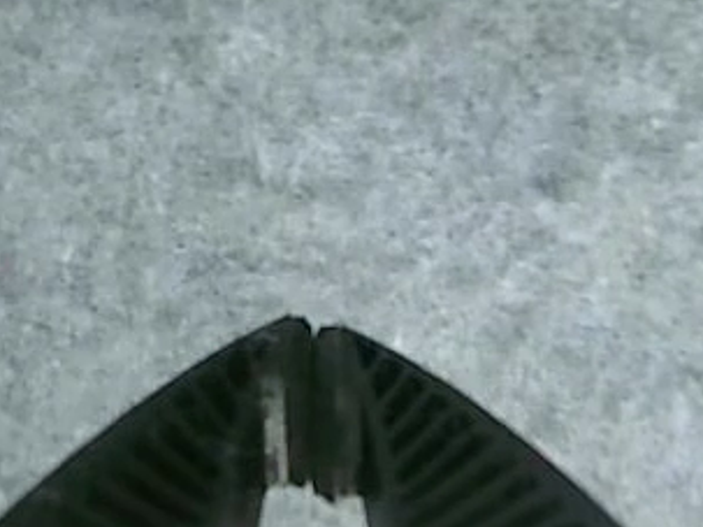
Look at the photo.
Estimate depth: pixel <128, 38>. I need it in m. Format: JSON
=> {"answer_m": 0.175}
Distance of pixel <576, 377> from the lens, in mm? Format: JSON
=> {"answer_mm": 199}
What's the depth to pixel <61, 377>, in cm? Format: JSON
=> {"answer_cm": 20.0}
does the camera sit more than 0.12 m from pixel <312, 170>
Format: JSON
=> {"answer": true}
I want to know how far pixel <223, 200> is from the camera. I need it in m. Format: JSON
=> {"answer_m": 0.186}
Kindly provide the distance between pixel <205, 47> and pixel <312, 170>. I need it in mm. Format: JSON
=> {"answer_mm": 28}
